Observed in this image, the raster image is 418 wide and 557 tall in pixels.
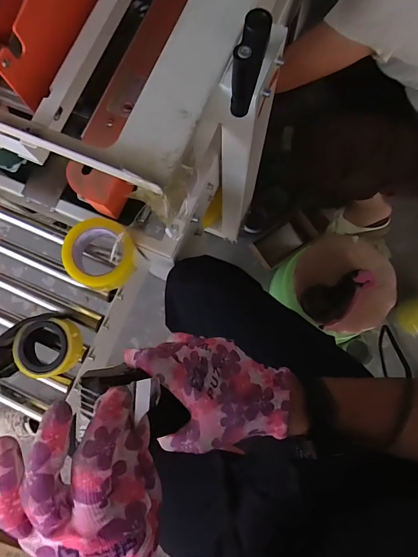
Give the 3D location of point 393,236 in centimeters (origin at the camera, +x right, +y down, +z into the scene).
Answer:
(68.3, -15.4, 132.1)

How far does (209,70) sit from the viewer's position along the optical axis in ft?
1.48

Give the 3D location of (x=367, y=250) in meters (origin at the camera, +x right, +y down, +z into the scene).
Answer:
(0.445, -0.079, 1.002)

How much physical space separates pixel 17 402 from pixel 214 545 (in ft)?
1.23

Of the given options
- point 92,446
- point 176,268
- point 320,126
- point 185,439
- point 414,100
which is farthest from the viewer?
point 320,126

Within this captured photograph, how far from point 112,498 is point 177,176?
34.4 centimetres

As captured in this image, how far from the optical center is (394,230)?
4.322ft

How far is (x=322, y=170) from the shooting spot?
4.015 ft

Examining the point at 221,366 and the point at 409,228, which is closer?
the point at 221,366

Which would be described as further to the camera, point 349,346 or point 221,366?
point 349,346

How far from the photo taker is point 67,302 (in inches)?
25.41

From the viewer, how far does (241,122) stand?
52.4 centimetres

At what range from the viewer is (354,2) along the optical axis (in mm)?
674

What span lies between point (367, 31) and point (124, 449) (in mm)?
828

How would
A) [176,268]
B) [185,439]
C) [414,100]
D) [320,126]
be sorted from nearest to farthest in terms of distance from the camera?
[185,439]
[176,268]
[414,100]
[320,126]

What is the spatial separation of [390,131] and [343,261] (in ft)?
1.30

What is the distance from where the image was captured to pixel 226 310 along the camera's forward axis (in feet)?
2.03

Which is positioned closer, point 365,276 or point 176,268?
point 176,268

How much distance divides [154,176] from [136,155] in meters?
0.04

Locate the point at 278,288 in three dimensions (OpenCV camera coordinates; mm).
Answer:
(215, 30, 1100)

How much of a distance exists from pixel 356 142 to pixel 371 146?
52mm

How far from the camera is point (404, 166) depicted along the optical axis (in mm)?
1009

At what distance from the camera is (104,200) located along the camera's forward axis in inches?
22.05
